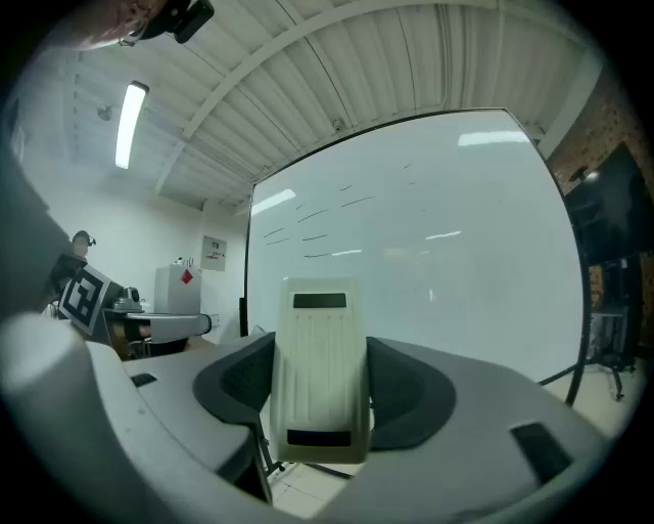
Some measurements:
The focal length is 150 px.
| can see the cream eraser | true |
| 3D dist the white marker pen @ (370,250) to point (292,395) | can't see any white marker pen |
